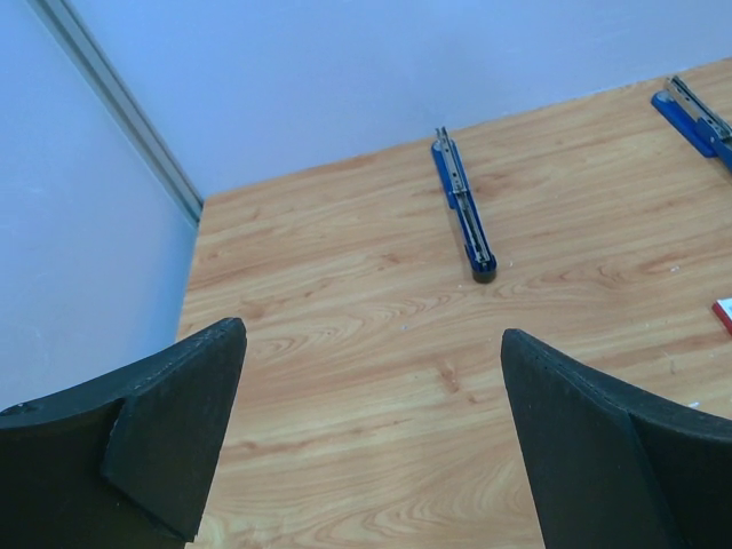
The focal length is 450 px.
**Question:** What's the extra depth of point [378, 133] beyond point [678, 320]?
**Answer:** Roughly 27.5 cm

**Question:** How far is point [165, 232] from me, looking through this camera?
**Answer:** Roughly 65.7 cm

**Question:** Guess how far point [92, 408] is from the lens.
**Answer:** Roughly 7.4 cm

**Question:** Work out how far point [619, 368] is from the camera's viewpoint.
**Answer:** Roughly 41.3 cm

